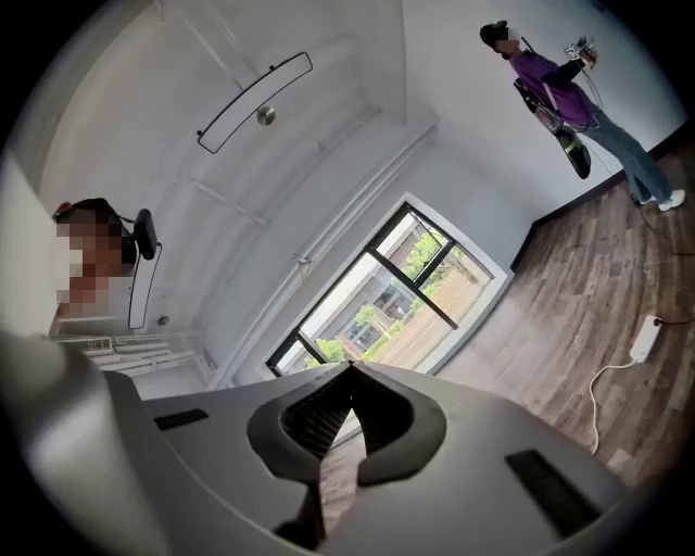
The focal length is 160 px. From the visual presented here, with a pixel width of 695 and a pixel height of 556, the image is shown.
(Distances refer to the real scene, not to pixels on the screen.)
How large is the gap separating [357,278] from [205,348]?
304.3 centimetres

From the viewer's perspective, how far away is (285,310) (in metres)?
2.110

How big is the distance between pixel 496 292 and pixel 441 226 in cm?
108.6

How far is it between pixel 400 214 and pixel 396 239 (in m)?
0.357

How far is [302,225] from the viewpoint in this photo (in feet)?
6.597

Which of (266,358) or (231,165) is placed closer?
(231,165)

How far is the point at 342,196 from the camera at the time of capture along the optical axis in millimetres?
1928

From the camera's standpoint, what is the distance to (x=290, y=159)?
1837 mm

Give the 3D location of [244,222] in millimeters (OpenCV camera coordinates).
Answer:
(-1507, -840, 2010)

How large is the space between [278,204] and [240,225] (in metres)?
0.618

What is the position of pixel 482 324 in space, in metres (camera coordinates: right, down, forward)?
(1.537, 0.501, 1.585)

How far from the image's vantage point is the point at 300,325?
240.0 cm

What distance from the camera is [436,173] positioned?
1.799m

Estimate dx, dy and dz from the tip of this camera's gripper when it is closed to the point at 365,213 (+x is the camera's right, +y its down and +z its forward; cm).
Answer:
(18.4, -90.6, 185.5)

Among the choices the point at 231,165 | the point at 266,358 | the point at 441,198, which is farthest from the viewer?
the point at 266,358

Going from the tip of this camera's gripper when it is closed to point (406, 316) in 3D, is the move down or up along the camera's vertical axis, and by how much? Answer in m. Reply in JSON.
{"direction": "down", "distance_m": 0.426}

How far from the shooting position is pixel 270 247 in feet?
6.858

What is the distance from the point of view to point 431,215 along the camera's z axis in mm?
1922

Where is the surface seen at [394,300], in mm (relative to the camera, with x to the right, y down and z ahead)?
(590, 258, 2175)

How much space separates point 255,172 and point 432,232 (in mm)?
2470

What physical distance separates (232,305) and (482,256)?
11.630 ft

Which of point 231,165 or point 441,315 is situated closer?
point 231,165

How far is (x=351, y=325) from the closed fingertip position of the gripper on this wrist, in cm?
225.7

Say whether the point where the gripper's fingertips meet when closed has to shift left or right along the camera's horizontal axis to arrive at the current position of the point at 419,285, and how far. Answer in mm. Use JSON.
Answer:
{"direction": "right", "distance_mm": 905}

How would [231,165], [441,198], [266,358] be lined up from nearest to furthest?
1. [231,165]
2. [441,198]
3. [266,358]

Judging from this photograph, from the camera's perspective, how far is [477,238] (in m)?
1.651
